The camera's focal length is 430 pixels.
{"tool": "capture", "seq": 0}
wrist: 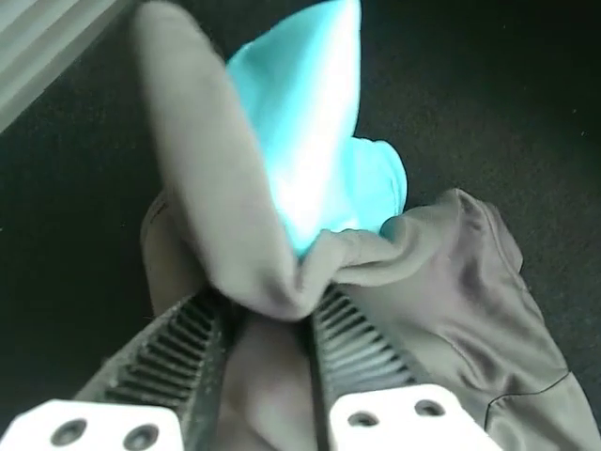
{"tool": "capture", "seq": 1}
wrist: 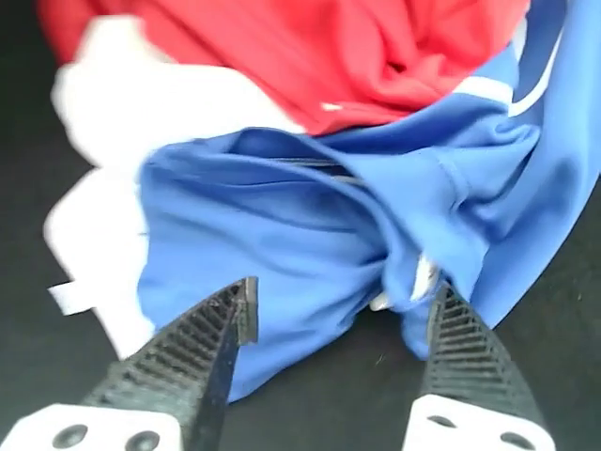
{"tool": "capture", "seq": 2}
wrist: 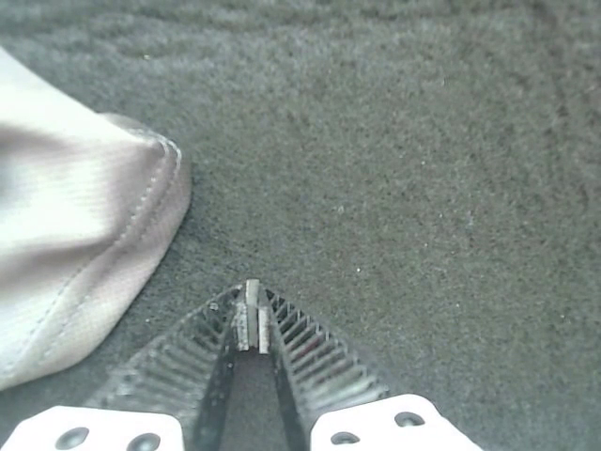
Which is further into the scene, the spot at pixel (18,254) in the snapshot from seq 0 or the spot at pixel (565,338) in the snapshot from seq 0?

When the spot at pixel (18,254) in the snapshot from seq 0 and the spot at pixel (565,338) in the snapshot from seq 0 are compared by camera distance, the farther is the spot at pixel (18,254) in the snapshot from seq 0.

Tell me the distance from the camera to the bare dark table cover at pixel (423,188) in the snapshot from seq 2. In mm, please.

The picture puts the bare dark table cover at pixel (423,188) in the snapshot from seq 2 at a depth of 151 millimetres.

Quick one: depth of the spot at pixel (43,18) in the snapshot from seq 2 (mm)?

The depth of the spot at pixel (43,18) in the snapshot from seq 2 is 151 millimetres.

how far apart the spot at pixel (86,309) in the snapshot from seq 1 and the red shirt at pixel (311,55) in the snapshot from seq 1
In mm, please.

As the crow flies, the spot at pixel (86,309) in the snapshot from seq 1 to the red shirt at pixel (311,55) in the snapshot from seq 1 is 167 millimetres.

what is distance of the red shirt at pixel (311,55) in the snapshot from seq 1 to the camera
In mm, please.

The picture puts the red shirt at pixel (311,55) in the snapshot from seq 1 at a depth of 218 millimetres.

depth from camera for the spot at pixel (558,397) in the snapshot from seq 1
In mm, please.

Relative to the camera, the spot at pixel (558,397) in the snapshot from seq 1 sits at a depth of 194 millimetres.

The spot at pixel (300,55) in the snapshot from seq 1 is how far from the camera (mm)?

The range from the camera to the spot at pixel (300,55) in the snapshot from seq 1 is 219 millimetres.

